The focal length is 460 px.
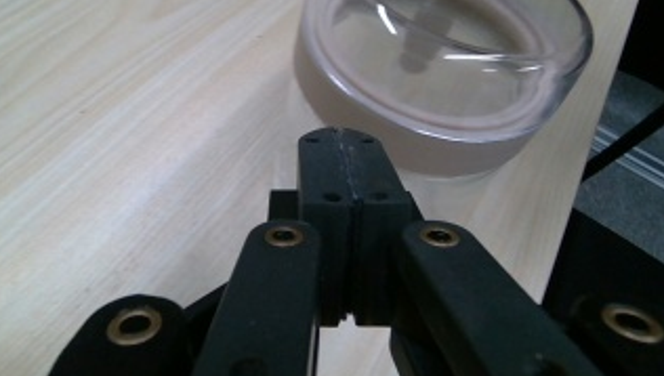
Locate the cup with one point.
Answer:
(446, 43)

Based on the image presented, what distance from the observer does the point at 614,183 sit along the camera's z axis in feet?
3.719

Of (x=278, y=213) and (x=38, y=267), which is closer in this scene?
(x=278, y=213)

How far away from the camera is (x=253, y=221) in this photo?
0.644 ft

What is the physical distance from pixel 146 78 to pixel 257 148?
2.77 inches

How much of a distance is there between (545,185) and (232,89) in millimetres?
169

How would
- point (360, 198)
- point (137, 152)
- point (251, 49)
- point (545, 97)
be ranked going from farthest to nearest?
1. point (251, 49)
2. point (137, 152)
3. point (545, 97)
4. point (360, 198)

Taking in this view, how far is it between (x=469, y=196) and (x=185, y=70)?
158mm

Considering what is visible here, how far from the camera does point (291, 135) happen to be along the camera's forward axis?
22.5 centimetres

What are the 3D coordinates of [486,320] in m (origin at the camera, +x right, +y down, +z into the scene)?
(0.019, 0.017, 0.059)

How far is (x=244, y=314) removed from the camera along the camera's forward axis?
2.33 inches

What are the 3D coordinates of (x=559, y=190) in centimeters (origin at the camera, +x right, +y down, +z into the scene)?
(11.6, 0.1, 24.1)

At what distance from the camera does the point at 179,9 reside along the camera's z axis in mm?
257

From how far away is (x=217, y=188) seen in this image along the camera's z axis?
0.201 metres

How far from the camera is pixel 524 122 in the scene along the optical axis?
0.128m

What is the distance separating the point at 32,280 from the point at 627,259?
38.1 cm

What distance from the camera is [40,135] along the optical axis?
0.197 m

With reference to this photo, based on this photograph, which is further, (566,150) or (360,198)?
(566,150)
